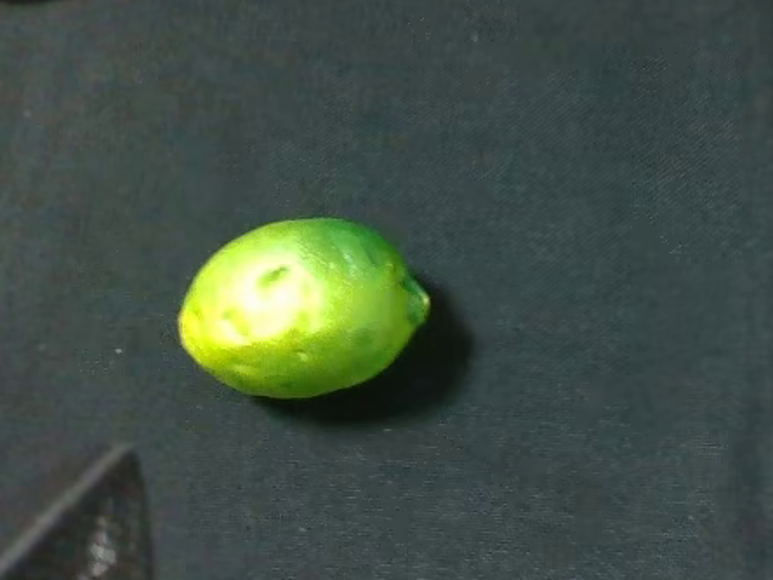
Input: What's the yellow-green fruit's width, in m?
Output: 0.074 meters.
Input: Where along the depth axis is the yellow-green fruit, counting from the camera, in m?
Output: 0.359 meters.
